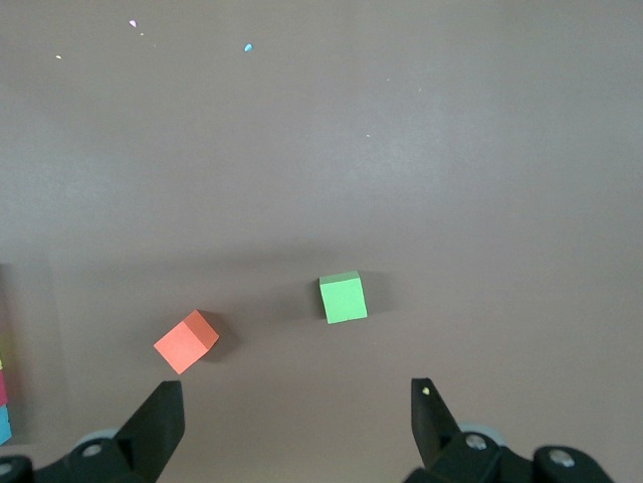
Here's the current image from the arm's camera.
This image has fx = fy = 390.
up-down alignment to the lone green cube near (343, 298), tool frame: down 7 cm
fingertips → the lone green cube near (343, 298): 40 cm
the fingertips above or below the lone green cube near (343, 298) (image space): below
